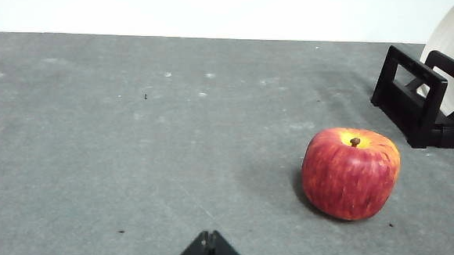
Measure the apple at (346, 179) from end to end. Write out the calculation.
Physical size ≈ 7.6 cm
Endpoints: (334, 216), (363, 129)
Apparent size = sqrt((363 - 334)^2 + (216 - 129)^2) = 92 px
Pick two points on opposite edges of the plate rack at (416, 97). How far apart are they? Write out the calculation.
Physical size ≈ 10.2 cm
Endpoints: (412, 58), (412, 147)
Apparent size = 147 - 58 = 89 px
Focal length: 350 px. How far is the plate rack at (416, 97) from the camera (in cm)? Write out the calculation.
Distance from the camera = focal length * physical size / apparent size = 350 * 10.2 / 89 = 40.1 cm
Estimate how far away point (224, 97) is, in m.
0.480
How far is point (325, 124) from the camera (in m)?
0.432
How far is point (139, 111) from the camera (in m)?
0.435
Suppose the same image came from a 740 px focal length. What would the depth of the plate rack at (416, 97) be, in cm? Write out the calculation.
Distance from the camera = focal length * physical size / apparent size = 740 * 10.2 / 89 = 84.8 cm
